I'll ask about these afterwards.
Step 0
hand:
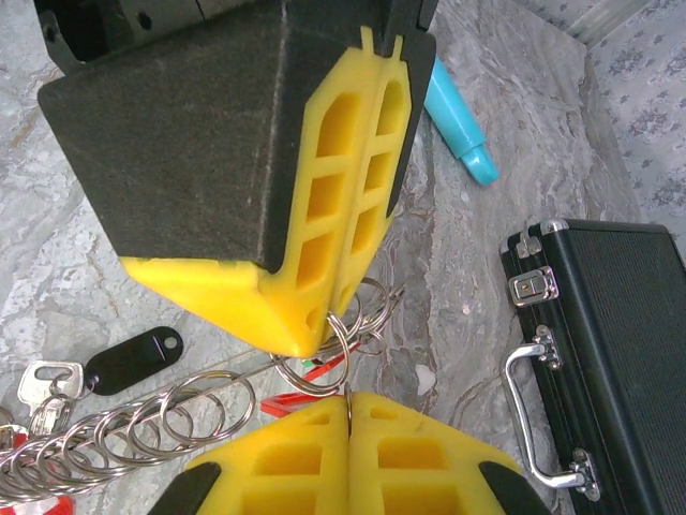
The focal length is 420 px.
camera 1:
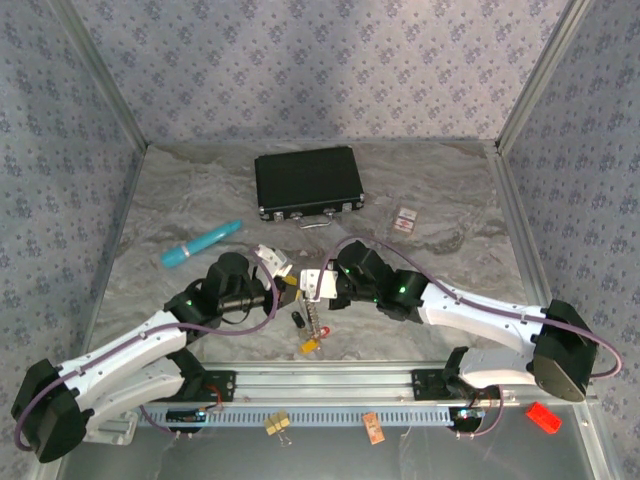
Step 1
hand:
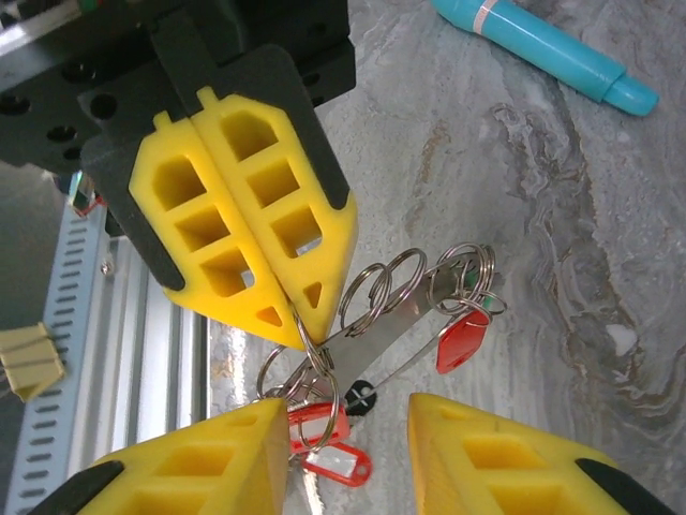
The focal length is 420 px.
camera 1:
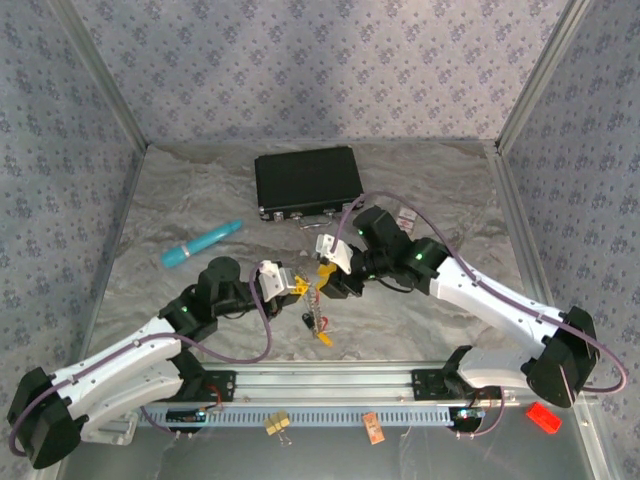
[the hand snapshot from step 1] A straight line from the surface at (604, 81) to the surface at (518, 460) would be 38 cm long.
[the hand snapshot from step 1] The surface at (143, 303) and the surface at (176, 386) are 8 cm apart.
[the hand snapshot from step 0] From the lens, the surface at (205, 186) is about 6 cm away.
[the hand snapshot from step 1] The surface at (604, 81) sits 35 cm from the camera.
